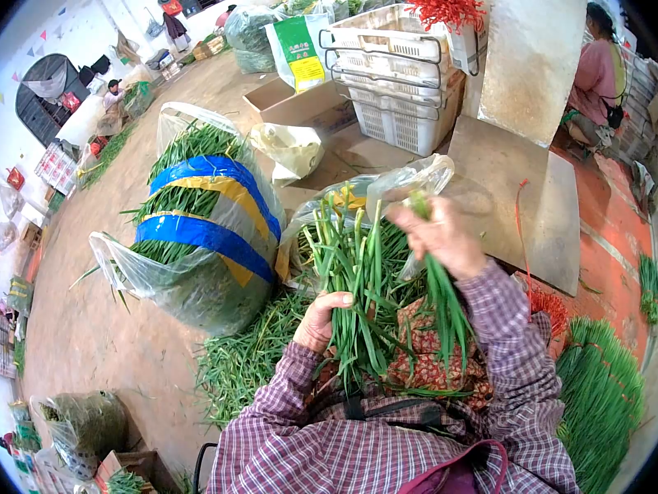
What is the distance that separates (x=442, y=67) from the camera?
0.638 meters

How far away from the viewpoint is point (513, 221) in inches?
18.26

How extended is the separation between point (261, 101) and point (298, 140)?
387 millimetres

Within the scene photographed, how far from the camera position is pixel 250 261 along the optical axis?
0.655 m

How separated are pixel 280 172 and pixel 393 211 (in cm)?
92.4

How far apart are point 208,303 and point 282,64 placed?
3.760ft

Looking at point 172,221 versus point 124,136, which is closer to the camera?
point 172,221

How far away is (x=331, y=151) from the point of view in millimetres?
1195

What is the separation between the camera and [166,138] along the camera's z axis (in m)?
0.586

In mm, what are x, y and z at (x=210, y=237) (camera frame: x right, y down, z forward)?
(-254, -20, 500)

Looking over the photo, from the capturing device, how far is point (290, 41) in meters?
0.916

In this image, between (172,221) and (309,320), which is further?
(172,221)

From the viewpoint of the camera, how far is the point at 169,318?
0.991 meters

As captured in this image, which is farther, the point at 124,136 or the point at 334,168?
the point at 124,136

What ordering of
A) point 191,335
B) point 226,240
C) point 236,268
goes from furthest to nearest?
point 191,335
point 236,268
point 226,240

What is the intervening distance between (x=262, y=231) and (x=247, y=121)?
50.54 inches

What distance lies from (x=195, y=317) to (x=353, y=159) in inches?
36.57

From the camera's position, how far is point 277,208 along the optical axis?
32.74 inches

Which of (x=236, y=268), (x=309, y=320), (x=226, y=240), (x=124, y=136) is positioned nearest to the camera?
(x=309, y=320)

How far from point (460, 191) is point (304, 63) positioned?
1.011 meters

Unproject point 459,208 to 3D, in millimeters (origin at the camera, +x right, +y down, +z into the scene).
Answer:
(289, -86, 504)

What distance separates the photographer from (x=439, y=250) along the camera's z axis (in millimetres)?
248

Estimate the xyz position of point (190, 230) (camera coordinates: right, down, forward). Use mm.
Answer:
(-293, -35, 481)
